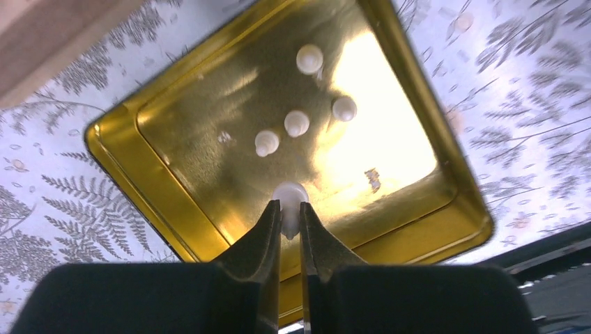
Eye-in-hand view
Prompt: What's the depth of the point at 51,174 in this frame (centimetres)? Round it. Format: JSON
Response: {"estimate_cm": 23}

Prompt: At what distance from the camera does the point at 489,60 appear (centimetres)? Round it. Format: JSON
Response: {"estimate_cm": 18}

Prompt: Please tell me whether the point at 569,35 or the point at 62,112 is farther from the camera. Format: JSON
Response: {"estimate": "point at 62,112"}

